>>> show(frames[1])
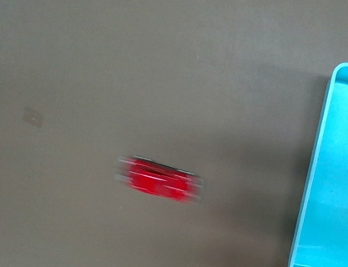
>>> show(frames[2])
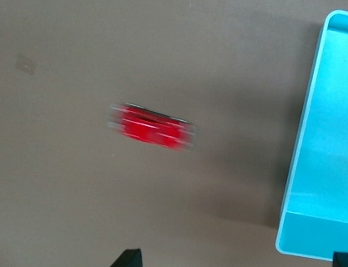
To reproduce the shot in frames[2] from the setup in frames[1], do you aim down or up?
Down.

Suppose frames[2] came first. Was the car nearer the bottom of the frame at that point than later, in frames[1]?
No.

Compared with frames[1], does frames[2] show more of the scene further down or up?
Down.

